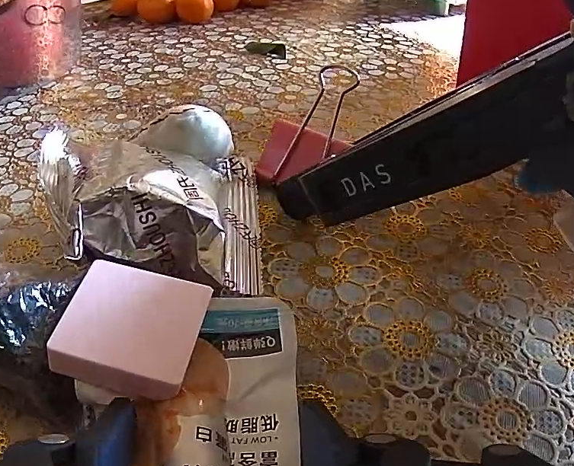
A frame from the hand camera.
[request] Say which is more distant from the camera: pixel 514,358 or pixel 387,154.
[reply] pixel 514,358
[request] Guess how far pixel 344,231 is from the lens. Use centimetres. A rough figure will do. Digits only.
[reply] 25
[request] Along the optical axis, what's the offset from the white snack pouch @ 223,454 to pixel 358,280 in centimetres? A rough figure will do. Digits only.
[reply] 9
